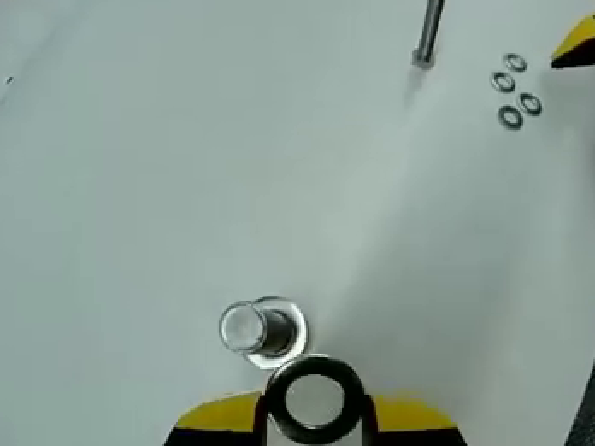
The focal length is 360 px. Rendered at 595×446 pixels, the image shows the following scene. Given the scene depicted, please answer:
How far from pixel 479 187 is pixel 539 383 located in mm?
123

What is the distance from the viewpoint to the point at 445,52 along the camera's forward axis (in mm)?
235

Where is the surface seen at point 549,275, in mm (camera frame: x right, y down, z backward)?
(149, 30, -175)

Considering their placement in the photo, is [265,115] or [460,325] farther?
[265,115]

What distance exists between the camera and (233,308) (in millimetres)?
125

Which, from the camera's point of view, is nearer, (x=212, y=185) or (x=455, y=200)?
(x=455, y=200)

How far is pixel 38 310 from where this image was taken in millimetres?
206

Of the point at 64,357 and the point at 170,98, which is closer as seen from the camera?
the point at 64,357

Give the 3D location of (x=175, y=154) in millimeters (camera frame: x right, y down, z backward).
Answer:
(-82, -46, -229)

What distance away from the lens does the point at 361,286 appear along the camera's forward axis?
0.19m

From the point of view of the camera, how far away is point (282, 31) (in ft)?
0.84

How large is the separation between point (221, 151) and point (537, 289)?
0.21 metres

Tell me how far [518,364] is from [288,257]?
0.477ft

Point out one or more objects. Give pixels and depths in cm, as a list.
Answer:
- threaded stud (259, 328): 12.1 cm
- washer (313, 399): 17.2 cm
- white table (134, 129): 24.2 cm
- loose washers (503, 82): 22.1 cm

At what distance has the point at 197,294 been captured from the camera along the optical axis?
0.648 ft

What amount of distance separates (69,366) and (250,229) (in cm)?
15.5

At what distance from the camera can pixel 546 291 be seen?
0.17m

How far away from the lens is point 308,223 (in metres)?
0.20
